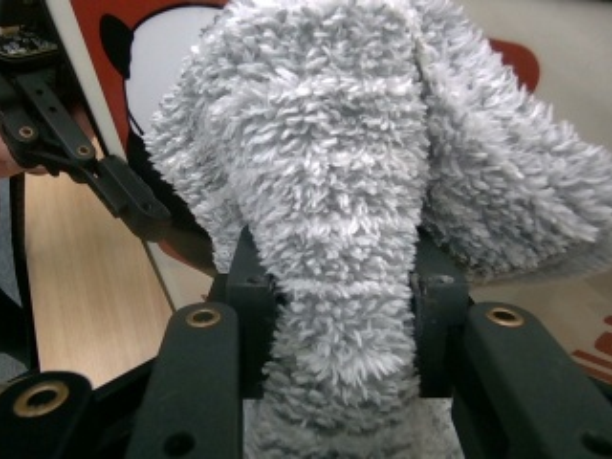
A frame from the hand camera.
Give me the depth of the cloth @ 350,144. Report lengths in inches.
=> 3.0
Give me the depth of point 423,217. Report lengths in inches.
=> 3.6
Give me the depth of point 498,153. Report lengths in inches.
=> 3.0
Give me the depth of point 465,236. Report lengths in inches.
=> 3.4
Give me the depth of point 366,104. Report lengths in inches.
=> 3.0
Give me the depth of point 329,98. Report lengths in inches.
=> 2.9
